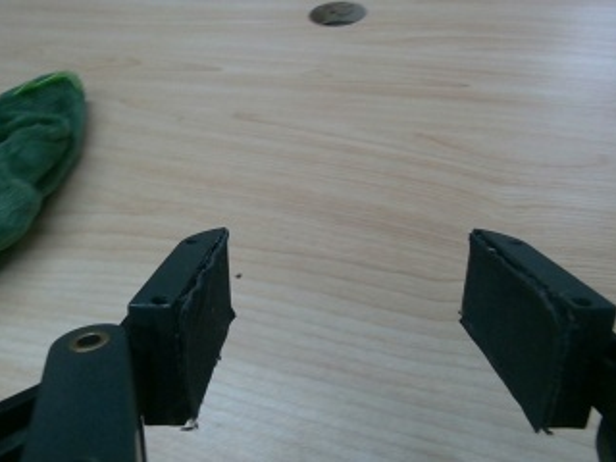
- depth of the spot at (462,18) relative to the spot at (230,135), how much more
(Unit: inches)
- With the spot at (230,135) set to zero depth, the spot at (462,18) sits at 2.8 in.
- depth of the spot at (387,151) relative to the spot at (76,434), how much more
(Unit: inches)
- With the spot at (76,434) set to zero depth, the spot at (387,151) sits at 7.2 in.
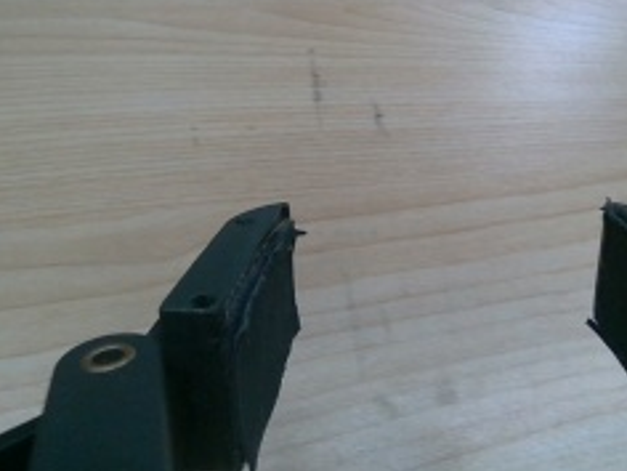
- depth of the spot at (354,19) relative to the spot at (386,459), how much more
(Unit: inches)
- With the spot at (386,459) set to zero depth, the spot at (354,19) sits at 3.6 in.
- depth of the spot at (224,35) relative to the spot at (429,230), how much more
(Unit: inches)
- With the spot at (429,230) set to zero depth, the spot at (224,35) sits at 1.9 in.
